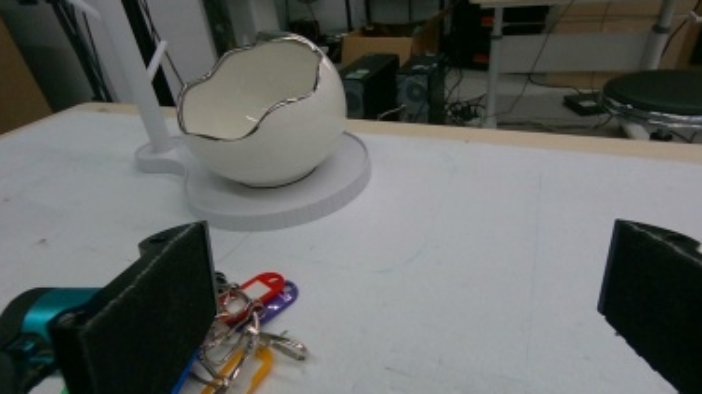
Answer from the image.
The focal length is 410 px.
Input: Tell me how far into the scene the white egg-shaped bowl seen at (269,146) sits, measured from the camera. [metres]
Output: Its depth is about 0.288 m.
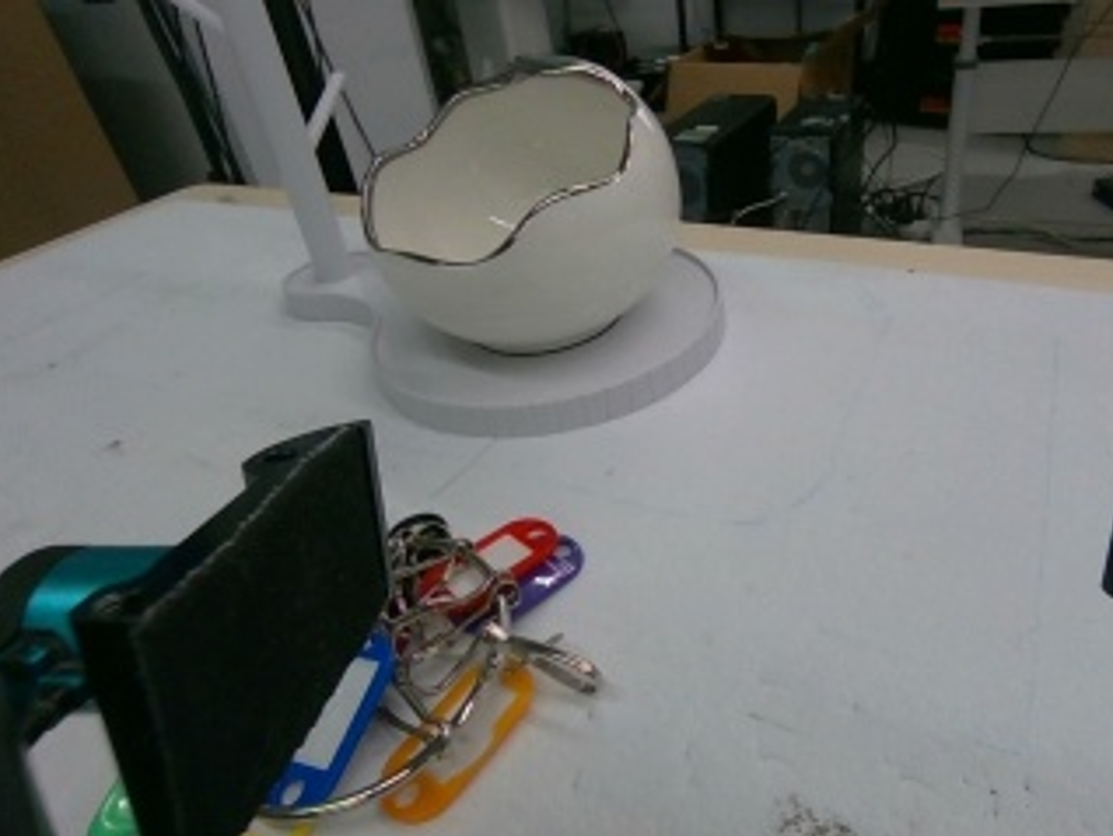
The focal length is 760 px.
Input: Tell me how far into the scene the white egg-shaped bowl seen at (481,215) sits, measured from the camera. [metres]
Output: Its depth is about 0.367 m.
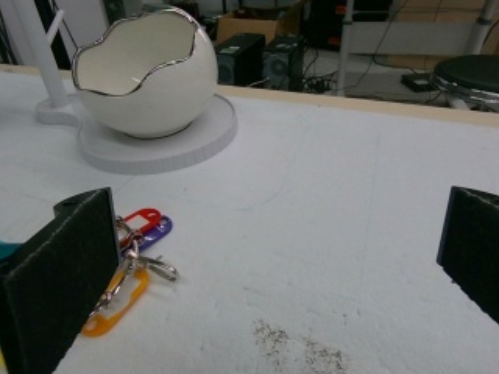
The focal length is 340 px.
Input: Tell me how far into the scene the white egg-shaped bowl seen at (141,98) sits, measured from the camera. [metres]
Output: Its depth is about 0.276 m.
